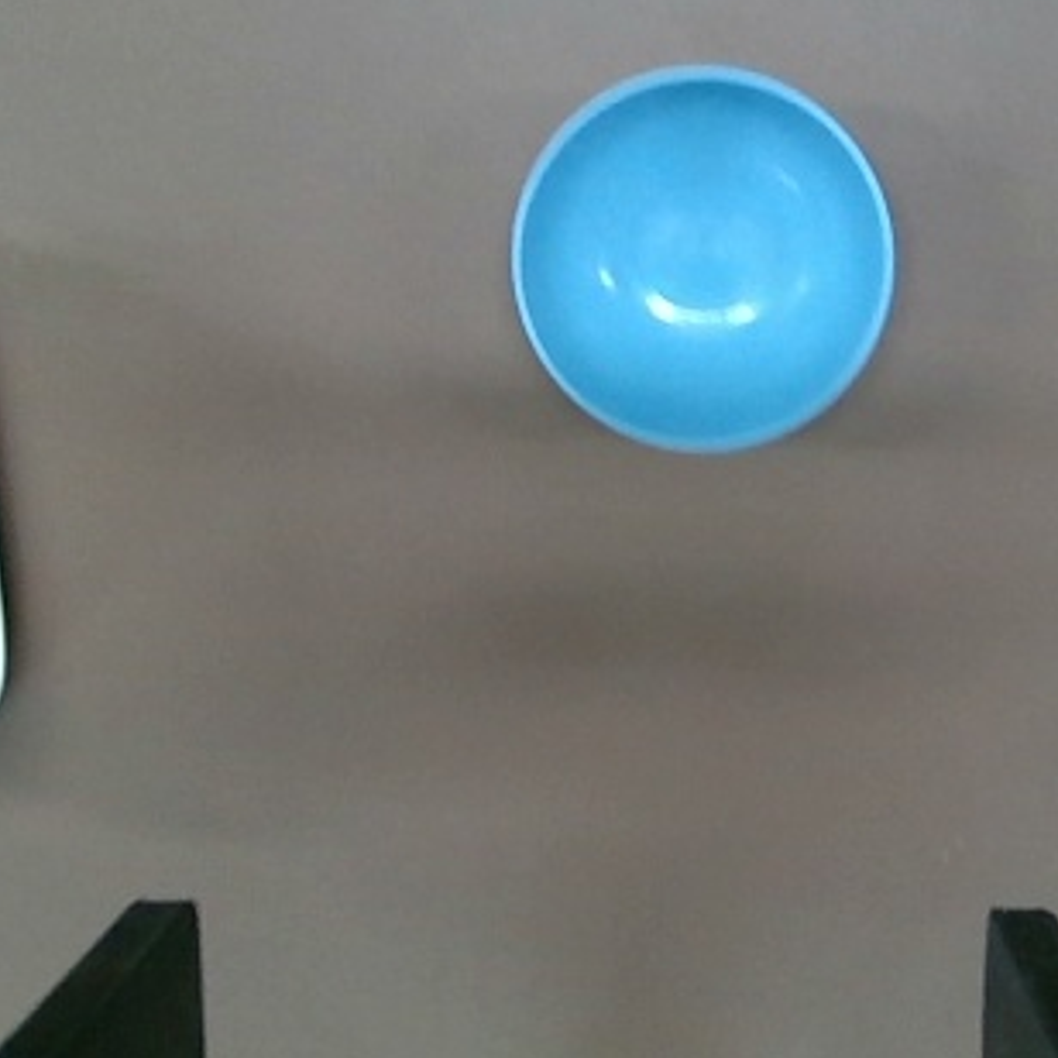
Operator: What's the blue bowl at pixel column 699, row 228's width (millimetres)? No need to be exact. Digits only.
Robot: 134
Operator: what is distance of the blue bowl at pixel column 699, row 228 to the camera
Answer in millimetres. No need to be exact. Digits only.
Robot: 506
